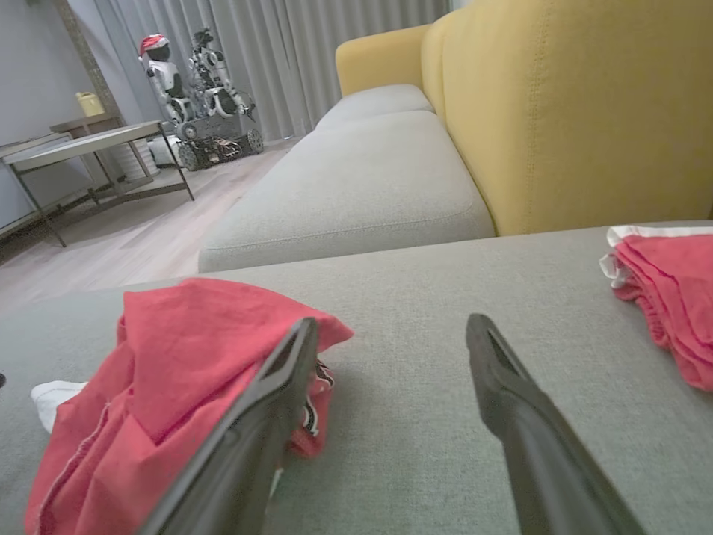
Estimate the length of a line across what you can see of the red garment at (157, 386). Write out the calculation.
Physical size ≈ 17.7 cm
Edge pixels: (28, 504), (266, 289)
Size in pixels = √((266 - 28)² + (504 - 289)²) = 321 px
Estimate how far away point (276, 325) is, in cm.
19.7
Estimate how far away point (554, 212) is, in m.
0.562
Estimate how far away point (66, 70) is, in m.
2.750
